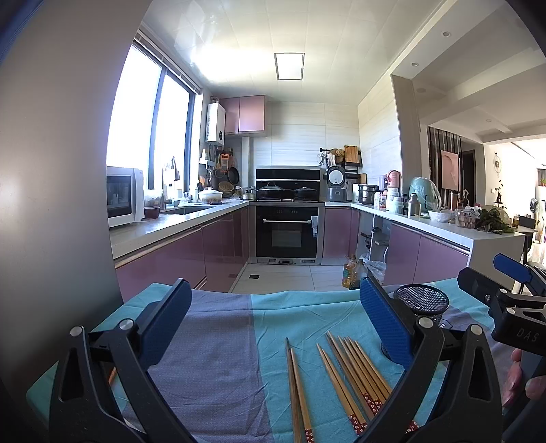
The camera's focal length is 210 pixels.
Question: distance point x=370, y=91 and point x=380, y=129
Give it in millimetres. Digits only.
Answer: 624

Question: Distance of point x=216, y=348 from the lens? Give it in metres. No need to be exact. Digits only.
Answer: 0.26

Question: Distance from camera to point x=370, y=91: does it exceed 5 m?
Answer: no

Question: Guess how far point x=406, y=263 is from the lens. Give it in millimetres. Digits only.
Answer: 1118

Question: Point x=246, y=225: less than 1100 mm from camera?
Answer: no

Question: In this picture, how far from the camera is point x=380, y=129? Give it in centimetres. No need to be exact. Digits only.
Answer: 207

